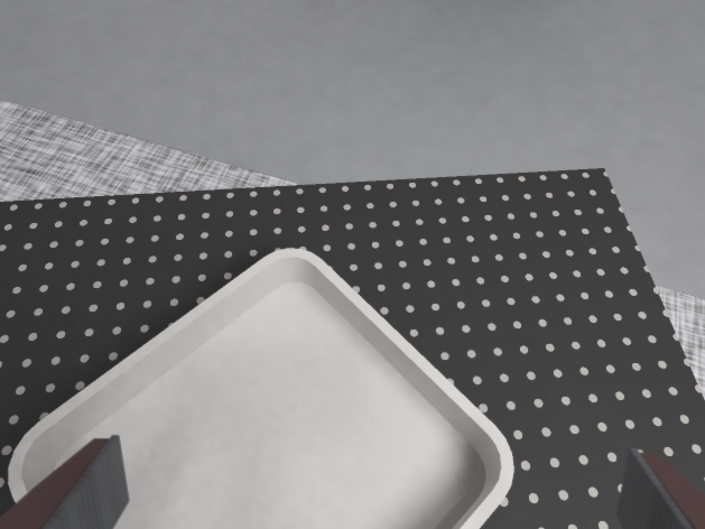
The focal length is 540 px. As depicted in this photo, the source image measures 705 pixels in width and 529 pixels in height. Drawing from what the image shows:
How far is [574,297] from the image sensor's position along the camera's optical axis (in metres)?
0.31

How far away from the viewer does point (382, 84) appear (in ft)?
5.36

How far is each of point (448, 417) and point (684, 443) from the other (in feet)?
0.39

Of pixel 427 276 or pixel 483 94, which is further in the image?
pixel 483 94

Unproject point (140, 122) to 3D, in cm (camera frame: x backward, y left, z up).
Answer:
(-152.7, 60.4, 40.5)

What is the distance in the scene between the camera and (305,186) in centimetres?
34.4

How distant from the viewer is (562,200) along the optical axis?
34.4 centimetres

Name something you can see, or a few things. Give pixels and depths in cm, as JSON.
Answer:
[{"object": "tray", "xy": [283, 430], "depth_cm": 26.4}]

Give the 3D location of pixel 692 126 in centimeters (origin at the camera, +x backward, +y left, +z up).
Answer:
(-157.8, -100.8, 41.1)

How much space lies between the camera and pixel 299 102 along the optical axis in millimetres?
1584

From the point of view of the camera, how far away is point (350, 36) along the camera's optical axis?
1.74 m

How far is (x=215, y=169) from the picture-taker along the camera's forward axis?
0.35m

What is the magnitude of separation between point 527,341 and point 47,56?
1846 mm

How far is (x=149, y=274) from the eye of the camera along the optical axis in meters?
0.31

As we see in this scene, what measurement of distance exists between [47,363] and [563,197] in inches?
12.45

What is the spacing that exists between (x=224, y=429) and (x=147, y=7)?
1903 millimetres

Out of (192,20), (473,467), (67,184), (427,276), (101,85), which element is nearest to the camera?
(473,467)

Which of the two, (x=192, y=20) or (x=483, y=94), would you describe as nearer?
(x=483, y=94)
